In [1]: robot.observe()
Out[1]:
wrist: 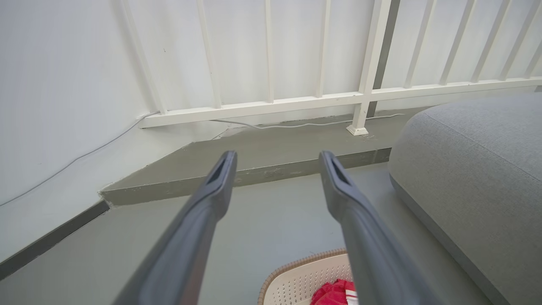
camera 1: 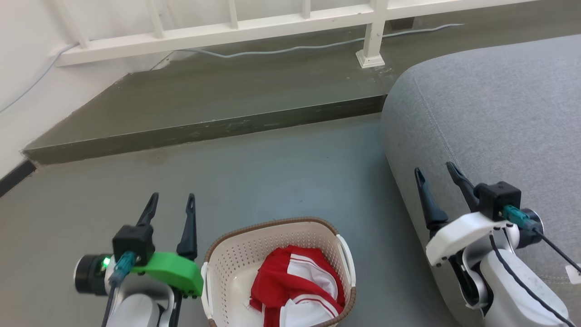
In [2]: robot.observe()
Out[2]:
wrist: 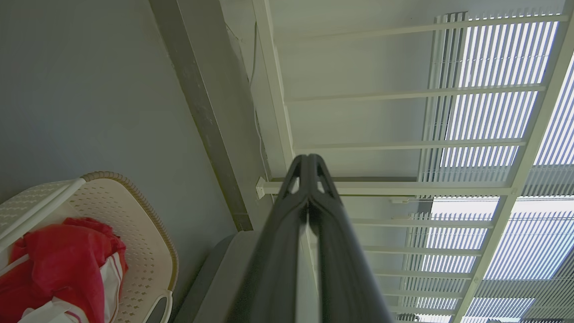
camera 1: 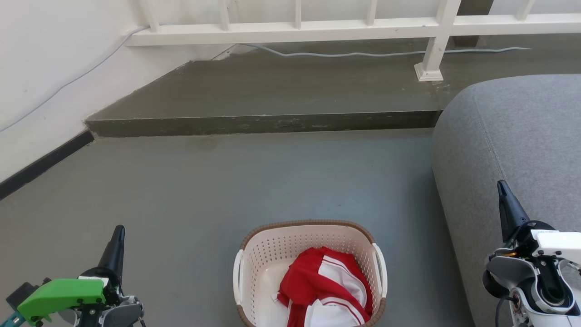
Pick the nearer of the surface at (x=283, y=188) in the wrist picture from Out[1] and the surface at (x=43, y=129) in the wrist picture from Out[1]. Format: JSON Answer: {"estimate": "surface at (x=43, y=129) in the wrist picture from Out[1]"}
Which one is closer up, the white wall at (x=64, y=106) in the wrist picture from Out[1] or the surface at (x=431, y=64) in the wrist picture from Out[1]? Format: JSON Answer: {"estimate": "white wall at (x=64, y=106) in the wrist picture from Out[1]"}
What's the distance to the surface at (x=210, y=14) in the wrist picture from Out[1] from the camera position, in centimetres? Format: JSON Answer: {"estimate_cm": 77.8}
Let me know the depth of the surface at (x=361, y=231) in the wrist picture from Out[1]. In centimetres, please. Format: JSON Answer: {"estimate_cm": 6.9}
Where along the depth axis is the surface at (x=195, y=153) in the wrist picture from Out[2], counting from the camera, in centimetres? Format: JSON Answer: {"estimate_cm": 78.3}
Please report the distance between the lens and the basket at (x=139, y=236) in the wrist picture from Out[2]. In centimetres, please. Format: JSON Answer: {"estimate_cm": 47.5}
